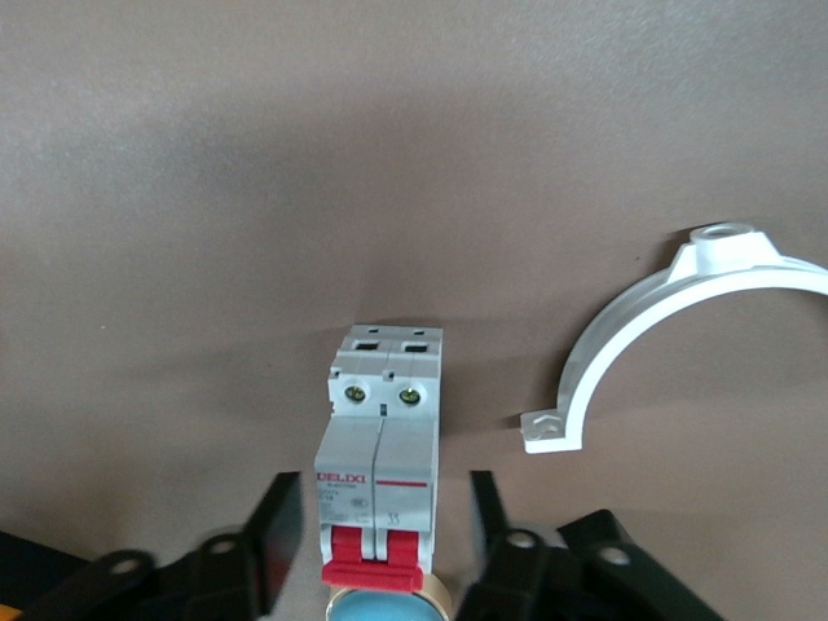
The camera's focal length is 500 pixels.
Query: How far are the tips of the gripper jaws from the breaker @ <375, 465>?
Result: The breaker @ <375, 465> is 2.3 cm away.
